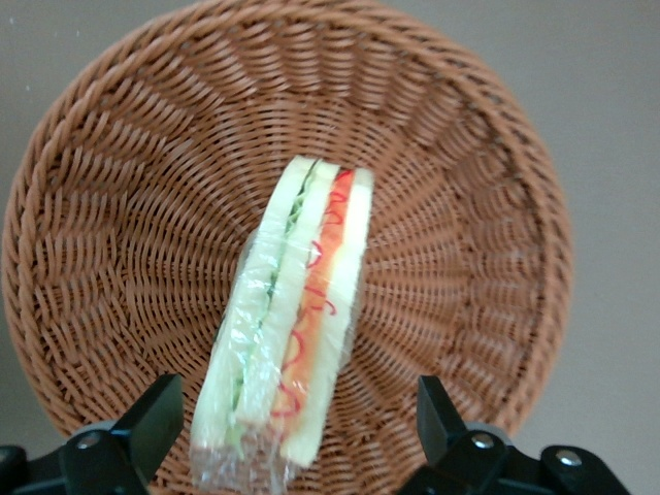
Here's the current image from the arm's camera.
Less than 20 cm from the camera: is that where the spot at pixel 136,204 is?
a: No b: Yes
a
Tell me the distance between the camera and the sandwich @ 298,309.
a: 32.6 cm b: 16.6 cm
b
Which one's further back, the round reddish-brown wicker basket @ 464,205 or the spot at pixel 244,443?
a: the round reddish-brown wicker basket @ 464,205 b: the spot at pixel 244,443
a
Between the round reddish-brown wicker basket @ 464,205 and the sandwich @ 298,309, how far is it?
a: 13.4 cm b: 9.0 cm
a
